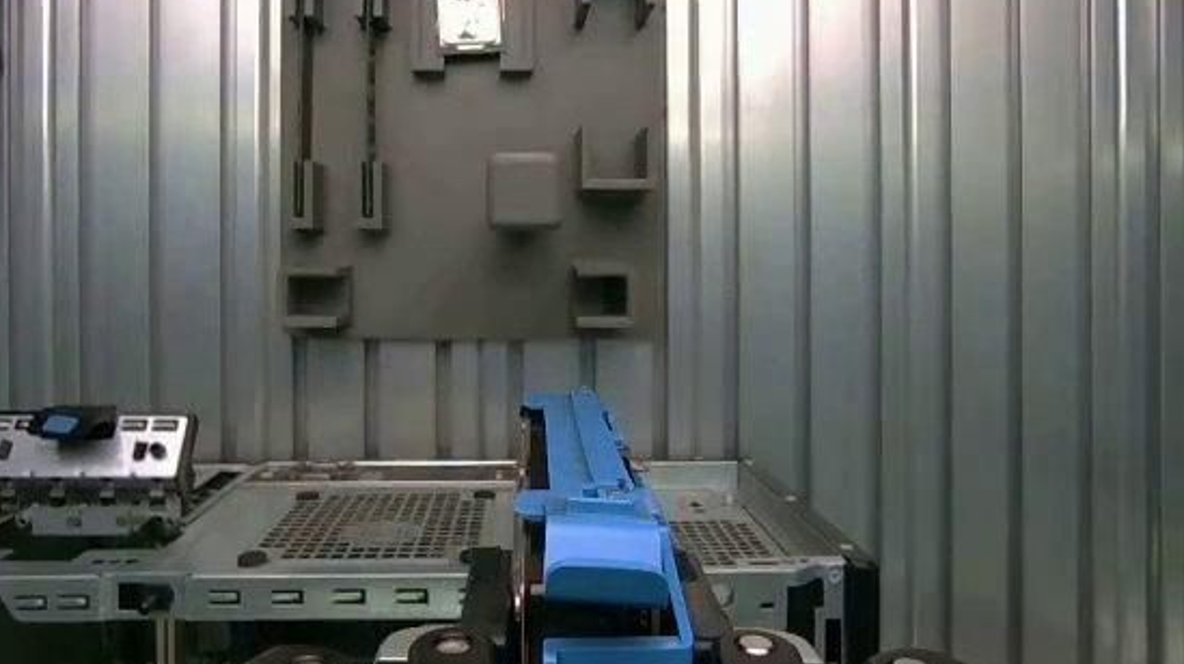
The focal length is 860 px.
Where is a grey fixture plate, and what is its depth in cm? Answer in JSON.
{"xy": [477, 141], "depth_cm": 46.0}
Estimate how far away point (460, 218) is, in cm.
46.1
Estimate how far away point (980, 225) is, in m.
0.470
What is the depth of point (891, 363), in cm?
46.9
